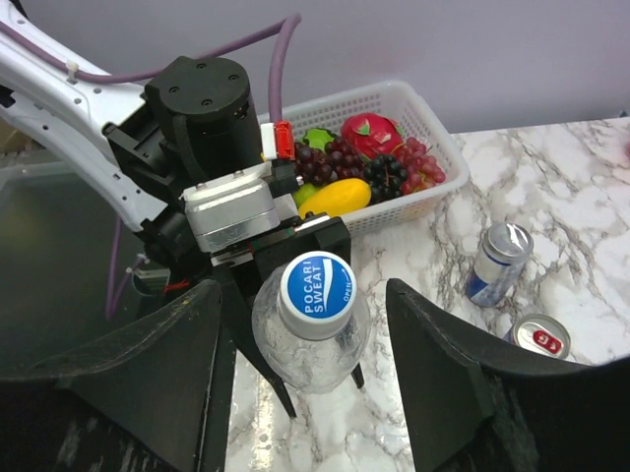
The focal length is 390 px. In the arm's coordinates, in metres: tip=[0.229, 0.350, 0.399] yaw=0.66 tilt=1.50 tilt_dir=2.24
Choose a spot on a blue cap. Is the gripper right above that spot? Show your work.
Blue cap: at (317, 282)
Where the gripper would land: (301, 289)
Gap right in the image ≈ 0.007 m
Gap up in the image ≈ -0.003 m
Image right, in the arm's axes = (cos(yaw), sin(yaw)) = (cos(0.66), sin(0.66)) = (0.790, 0.613)
Image up, in the arm's axes = (-sin(yaw), cos(yaw)) = (-0.613, 0.790)
Move = gap right × image right + gap up × image up = 0.007 × (0.790, 0.613) + (-0.003) × (-0.613, 0.790) = (0.007, 0.002) m
New position = tip + move = (0.229, 0.350) + (0.007, 0.002) = (0.236, 0.352) m
Distance to move = √(0.007² + 0.002²) = 0.007 m
Lined up (within 0.02 m)? 0.007 < 0.02, so yes
